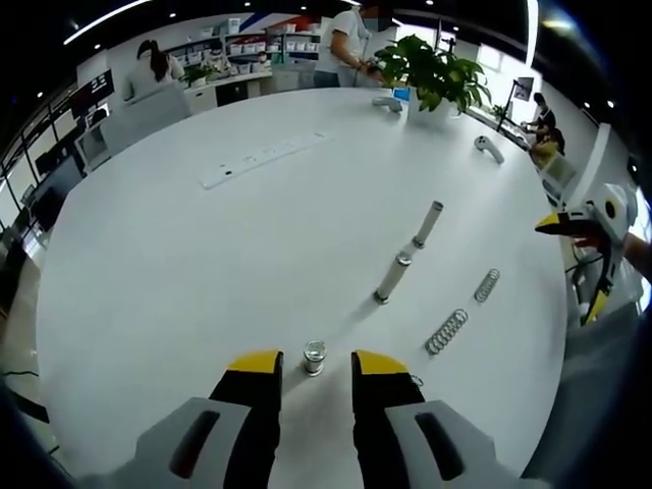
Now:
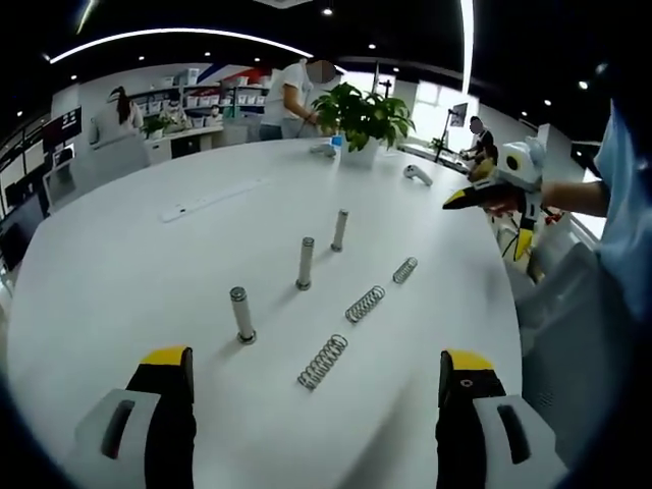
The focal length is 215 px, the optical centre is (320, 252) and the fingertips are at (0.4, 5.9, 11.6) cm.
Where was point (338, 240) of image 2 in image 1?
[423, 236]
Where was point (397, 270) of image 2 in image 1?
[480, 285]
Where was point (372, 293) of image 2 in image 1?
[455, 319]
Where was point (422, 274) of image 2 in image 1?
[500, 290]
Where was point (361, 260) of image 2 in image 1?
[443, 264]
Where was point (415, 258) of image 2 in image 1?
[497, 270]
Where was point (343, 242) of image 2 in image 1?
[427, 239]
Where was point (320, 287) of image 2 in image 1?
[401, 302]
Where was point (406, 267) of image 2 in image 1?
[489, 281]
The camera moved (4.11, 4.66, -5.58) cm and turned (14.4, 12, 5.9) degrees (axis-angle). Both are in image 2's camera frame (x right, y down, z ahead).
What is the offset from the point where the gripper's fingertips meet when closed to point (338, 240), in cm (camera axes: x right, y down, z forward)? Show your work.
Same point in image 1: (423, 236)
Lens distortion: small
Corrected for the turn = (423, 236) rotated by (-14.4, -12, -5.9) degrees = (373, 282)
Parallax in y = 282 − 240 = 42 px
Pixels from centre = 282 − 252 = 30 px
Depth = (focal length × move down − pixels from centre × move ahead) / parallax = (215 × 4.66 − 30 × (-5.58)) / 42 = (1001.9 − (-167.4)) / 42 = 1169.3 / 42 = 27.8 cm
Right of the camera = (x − centre x) × depth / focal length = (338 − 320) × 27.8 / 215 = 2.3 cm
Down from the camera = (y − centre y) × depth / focal length = (240 − 252) × 27.8 / 215 = -1.6 cm
Offset = (right, down, depth) − fingertips = (2.3, -1.6, 27.8) − (0.4, 5.9, 11.6) = (1.9, -7.5, 16.2) cm
Between the fingers? no
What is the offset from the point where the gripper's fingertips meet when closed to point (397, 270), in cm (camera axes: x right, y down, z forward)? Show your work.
Same point in image 1: (480, 285)
Lens distortion: large, but it has little effect on this depth
Corrected for the turn = (480, 285) rotated by (-14.4, -12, -5.9) degrees = (430, 322)
Parallax in y = 322 − 270 = 52 px
Pixels from centre = 322 − 252 = 70 px
Depth = (focal length × move down − pixels from centre × move ahead) / parallax = (215 × 4.66 − 70 × (-5.58)) / 52 = (1001.9 − (-390.6)) / 52 = 1392.5 / 52 = 26.8 cm
Right of the camera ≈ 10.0 cm
Down from the camera ≈ 2.3 cm
Offset = (right, down, depth) − fingertips = (10.0, 2.3, 26.8) − (0.4, 5.9, 11.6) = (9.6, -3.6, 15.2) cm
Between the fingers? no
